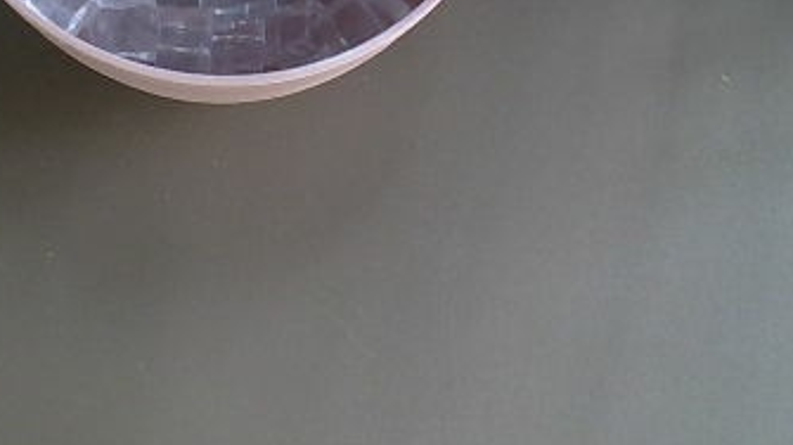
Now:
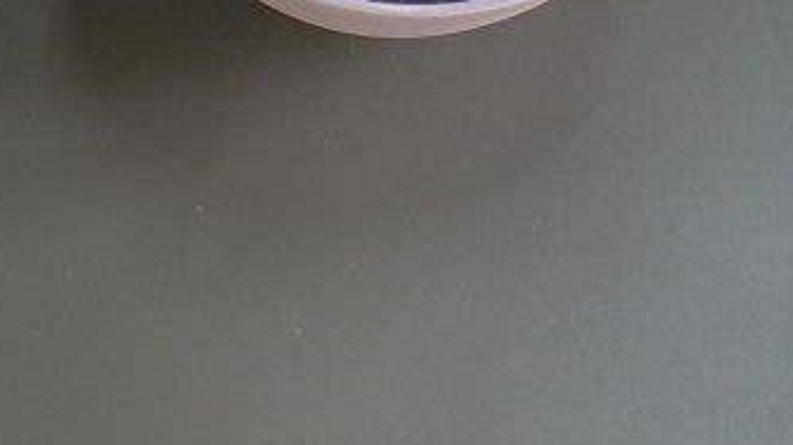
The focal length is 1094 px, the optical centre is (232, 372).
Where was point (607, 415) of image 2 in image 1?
[420, 439]
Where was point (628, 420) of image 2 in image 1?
[439, 443]
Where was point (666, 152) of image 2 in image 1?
[468, 204]
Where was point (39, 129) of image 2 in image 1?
out of view
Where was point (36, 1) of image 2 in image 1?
out of view
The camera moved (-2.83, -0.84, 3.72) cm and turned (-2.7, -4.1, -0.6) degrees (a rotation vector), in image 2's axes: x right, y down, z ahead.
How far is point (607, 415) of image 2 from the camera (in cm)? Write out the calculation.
In image 1: (420, 439)
Lens distortion: small
Corrected for the turn = (420, 439) rotated by (2.7, 4.1, 0.6) degrees = (501, 390)
Disparity in x = 501 - 607 = -106 px
Pixels from centre = 501 - 232 = 269 px
Depth = (focal length × move right - pixels from centre × move ahead) / disparity = (1094 × (-2.83) - 269 × 3.72) / (-106) = (-3096.02 - 1000.68) / (-106) = -4096.7 / (-106) = 38.6 cm
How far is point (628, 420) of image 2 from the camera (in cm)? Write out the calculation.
In image 1: (439, 443)
Lens distortion: small
Corrected for the turn = (439, 443) rotated by (2.7, 4.1, 0.6) degrees = (520, 395)
Disparity in x = 520 - 628 = -108 px
Pixels from centre = 520 - 232 = 288 px
Depth = (focal length × move right - pixels from centre × move ahead) / disparity = (1094 × (-2.83) - 288 × 3.72) / (-108) = (-3096.02 - 1071.36) / (-108) = -4167.38 / (-108) = 38.6 cm
